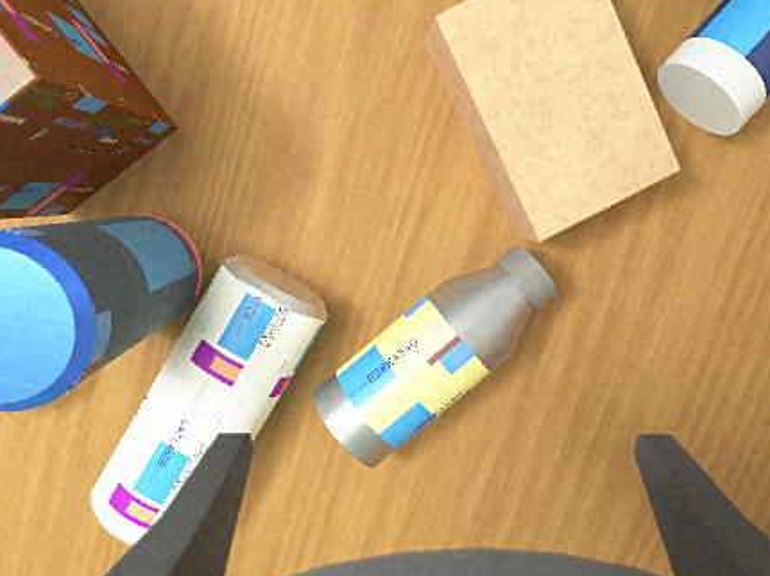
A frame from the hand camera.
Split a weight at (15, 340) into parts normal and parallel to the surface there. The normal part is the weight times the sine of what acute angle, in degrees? 90 degrees.
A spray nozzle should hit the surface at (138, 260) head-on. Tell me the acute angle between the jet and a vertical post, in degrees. 90 degrees.
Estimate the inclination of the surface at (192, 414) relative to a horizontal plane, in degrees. 7 degrees.
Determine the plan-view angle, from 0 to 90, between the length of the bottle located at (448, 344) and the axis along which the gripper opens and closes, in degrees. 40 degrees.
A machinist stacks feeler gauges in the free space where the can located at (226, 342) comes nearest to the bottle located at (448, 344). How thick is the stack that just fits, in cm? 1.2 cm.
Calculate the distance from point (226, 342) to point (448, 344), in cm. 9.5 cm.
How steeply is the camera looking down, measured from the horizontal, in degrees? 81 degrees.
